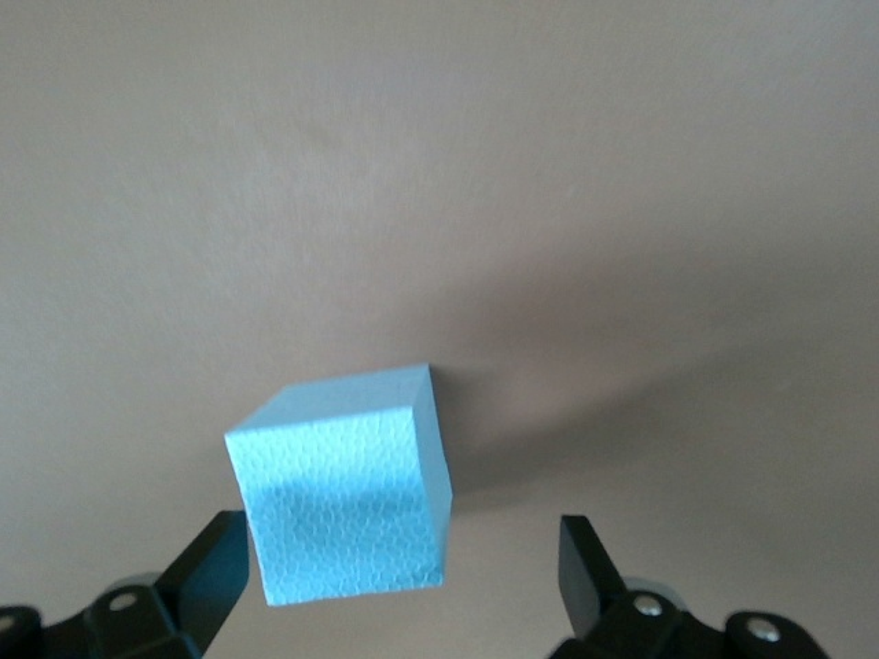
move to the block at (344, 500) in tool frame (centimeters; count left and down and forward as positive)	(+1.8, -1.1, -0.6)
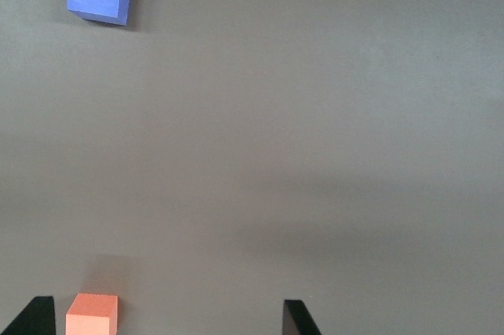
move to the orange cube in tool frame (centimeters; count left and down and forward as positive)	(+13.3, +20.5, +35.0)
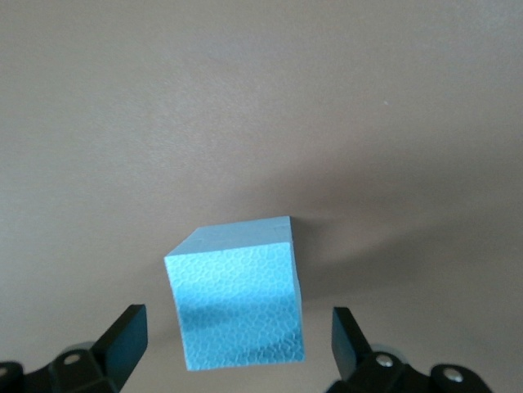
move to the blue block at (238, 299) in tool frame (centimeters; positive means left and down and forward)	(+0.1, -1.8, -2.2)
